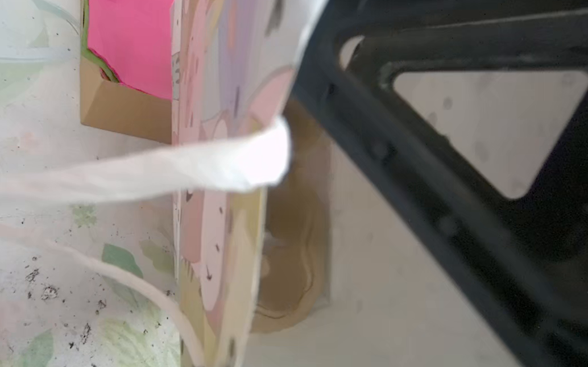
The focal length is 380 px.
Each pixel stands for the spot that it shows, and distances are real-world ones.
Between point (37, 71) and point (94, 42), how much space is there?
2.75 inches

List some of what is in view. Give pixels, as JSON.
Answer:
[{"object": "white cord handle", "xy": [151, 175]}]

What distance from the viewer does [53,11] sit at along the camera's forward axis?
344 mm

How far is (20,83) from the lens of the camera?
11.23 inches

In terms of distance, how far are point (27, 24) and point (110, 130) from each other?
12.8 cm

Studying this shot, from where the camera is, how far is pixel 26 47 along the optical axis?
0.996ft

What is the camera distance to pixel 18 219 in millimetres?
238

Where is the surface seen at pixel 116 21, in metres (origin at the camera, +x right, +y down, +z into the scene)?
(-0.167, -0.144, 0.331)

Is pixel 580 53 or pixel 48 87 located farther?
pixel 48 87

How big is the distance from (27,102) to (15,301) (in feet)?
0.515

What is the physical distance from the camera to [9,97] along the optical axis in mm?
273

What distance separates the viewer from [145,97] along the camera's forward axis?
0.305m

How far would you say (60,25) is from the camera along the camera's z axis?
0.343m

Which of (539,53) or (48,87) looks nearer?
(539,53)

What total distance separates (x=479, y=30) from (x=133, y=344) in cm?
27.3

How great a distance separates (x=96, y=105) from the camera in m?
0.293

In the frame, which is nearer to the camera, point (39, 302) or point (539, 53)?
point (539, 53)

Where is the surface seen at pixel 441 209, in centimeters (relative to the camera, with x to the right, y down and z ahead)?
(2.7, 0.5, 8.1)
